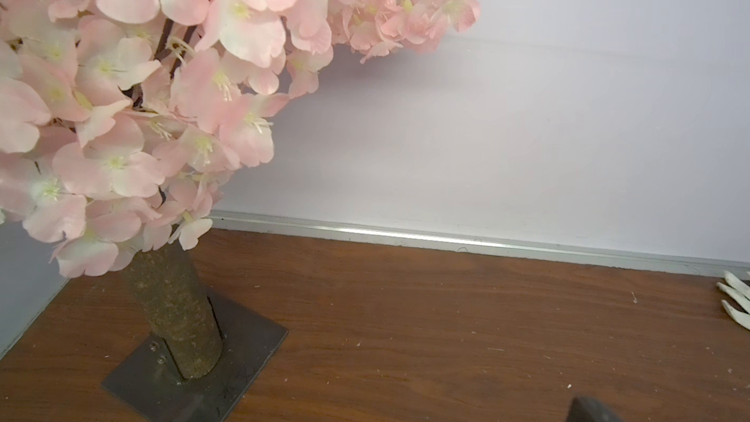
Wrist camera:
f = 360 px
the dark square metal base plate near (146, 382) depth along approach from fingertips (inches) ... 7
